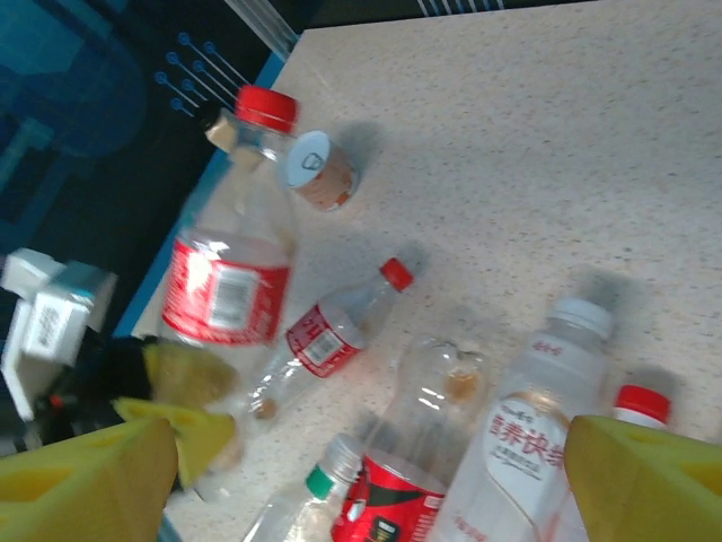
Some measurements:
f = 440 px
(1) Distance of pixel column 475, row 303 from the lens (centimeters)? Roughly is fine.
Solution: 39 centimeters
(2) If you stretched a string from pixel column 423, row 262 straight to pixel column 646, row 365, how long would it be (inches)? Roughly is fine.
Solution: 8 inches
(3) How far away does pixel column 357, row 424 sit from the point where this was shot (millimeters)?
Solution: 414 millimeters
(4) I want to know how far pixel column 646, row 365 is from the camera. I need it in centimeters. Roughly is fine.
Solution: 31 centimeters
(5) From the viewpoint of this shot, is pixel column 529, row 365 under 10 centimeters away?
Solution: no
